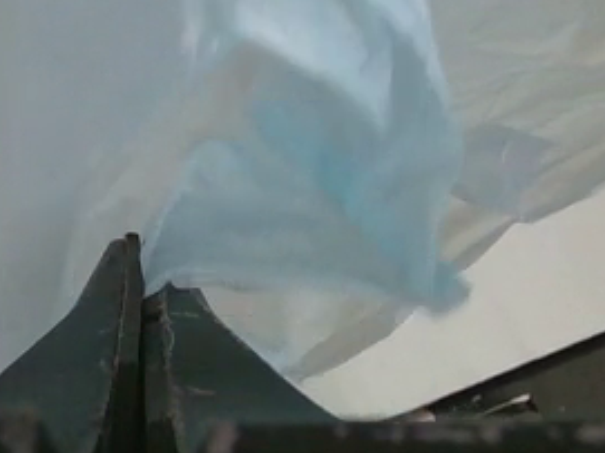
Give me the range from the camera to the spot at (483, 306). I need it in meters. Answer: Looks like 0.391 m.
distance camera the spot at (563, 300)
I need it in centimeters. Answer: Somewhere near 39.8 cm.
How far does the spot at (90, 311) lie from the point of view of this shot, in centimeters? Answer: The spot at (90, 311) sits about 10.9 cm away.
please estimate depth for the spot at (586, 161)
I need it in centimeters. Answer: Approximately 37.8 cm.
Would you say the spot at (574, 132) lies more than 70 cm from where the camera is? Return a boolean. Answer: false
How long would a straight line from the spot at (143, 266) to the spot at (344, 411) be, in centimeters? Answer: Roughly 27.0 cm in a straight line.
